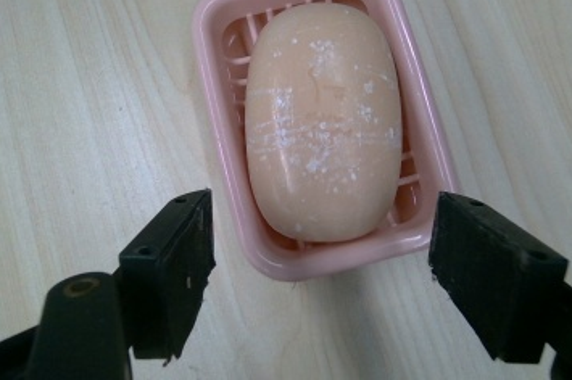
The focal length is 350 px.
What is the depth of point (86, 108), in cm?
17.2
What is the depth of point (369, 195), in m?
0.123
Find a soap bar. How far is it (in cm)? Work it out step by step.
Pixel: (323, 92)
Endpoints: (245, 122), (400, 122)
Size in the image = 400 - 245 = 155 px
Physical size ≈ 5.6 cm
Depth = focal length × physical size / size in the image = 350 × 5.6 / 155 = 12.6 cm
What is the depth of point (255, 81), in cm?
13.0
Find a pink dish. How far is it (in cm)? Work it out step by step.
Pixel: (232, 15)
Endpoints: (217, 146), (430, 93)
Size in the image = √((430 - 217)² + (146 - 93)²) = 219 px
Physical size ≈ 8.5 cm
Depth = focal length × physical size / size in the image = 350 × 8.5 / 219 = 13.6 cm
